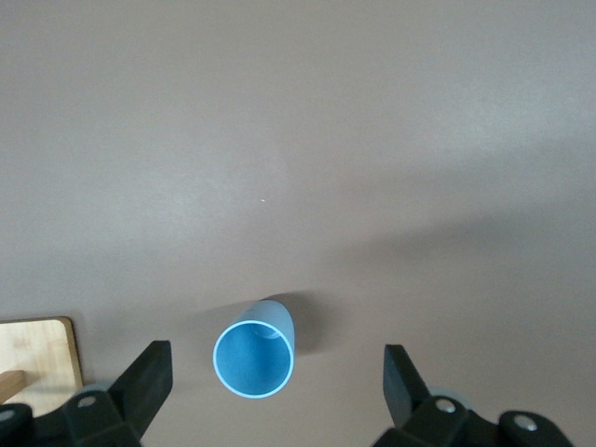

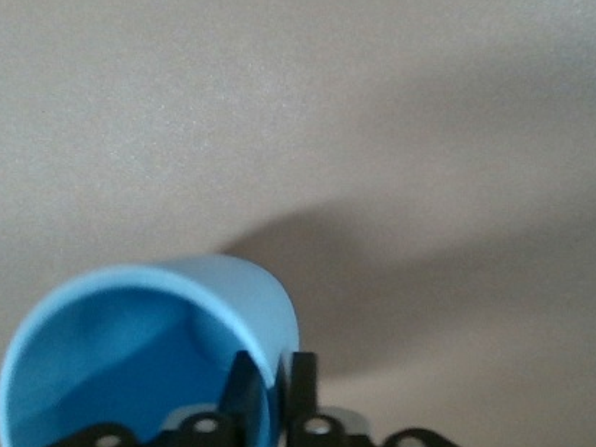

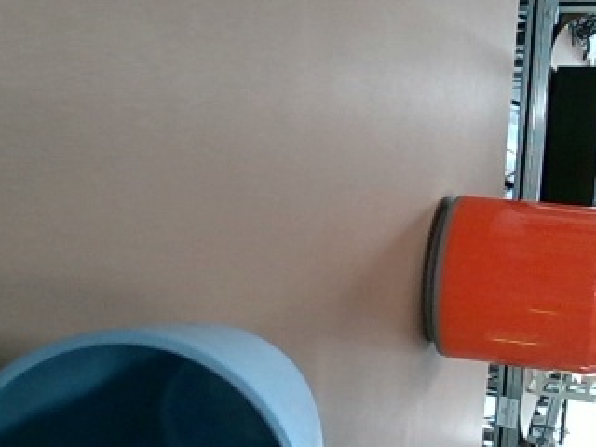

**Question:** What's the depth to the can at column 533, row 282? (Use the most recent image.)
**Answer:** 67.6 cm

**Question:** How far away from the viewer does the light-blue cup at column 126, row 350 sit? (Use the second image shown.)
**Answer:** 20.2 cm

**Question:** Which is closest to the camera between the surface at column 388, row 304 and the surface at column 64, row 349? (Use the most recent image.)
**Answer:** the surface at column 64, row 349

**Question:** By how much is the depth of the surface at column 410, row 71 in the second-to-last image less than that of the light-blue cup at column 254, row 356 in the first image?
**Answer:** 19.2 cm

